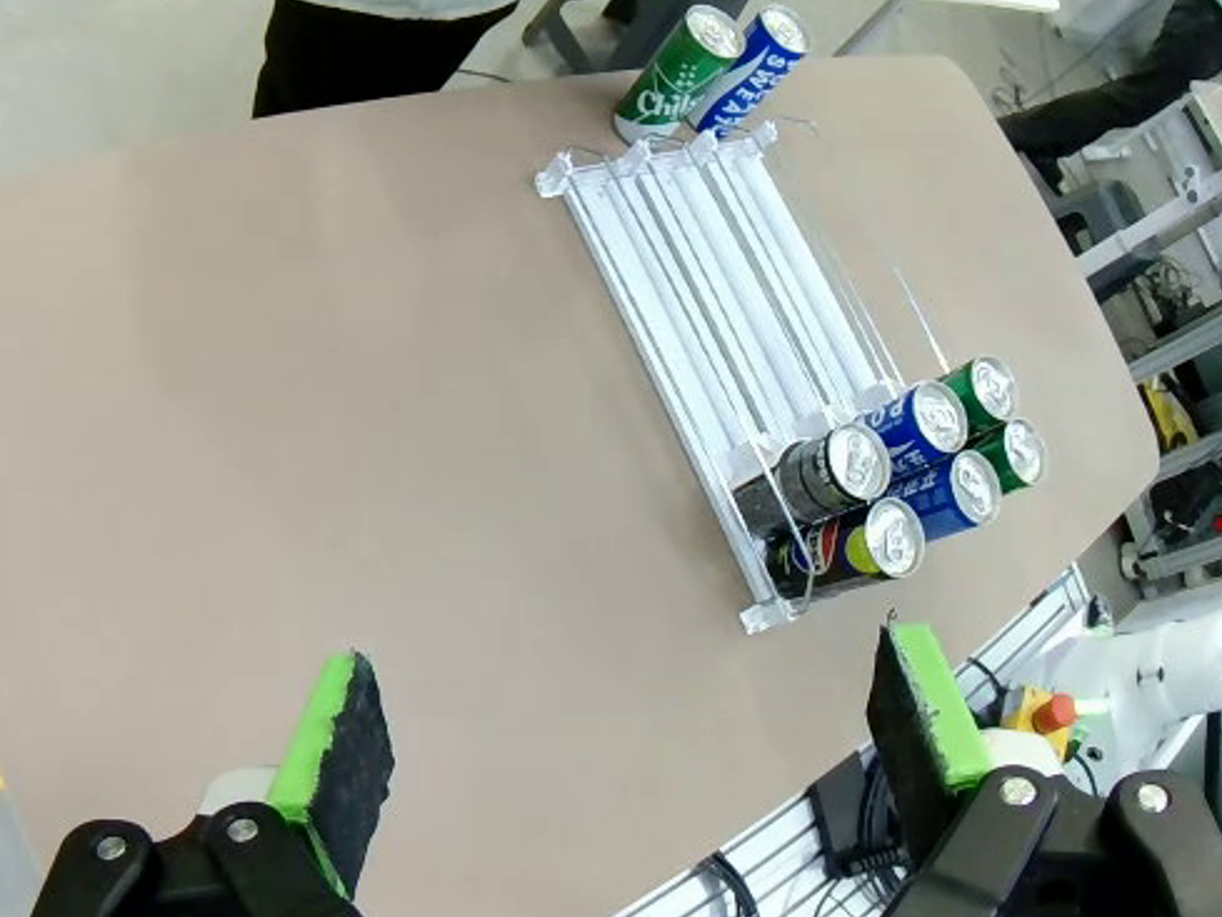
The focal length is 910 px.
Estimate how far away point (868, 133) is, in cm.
89.2
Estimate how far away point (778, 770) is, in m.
0.600
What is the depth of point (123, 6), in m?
1.598
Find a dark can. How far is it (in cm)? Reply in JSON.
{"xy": [828, 473], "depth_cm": 54.8}
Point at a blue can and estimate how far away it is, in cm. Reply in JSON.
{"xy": [923, 428], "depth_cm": 56.8}
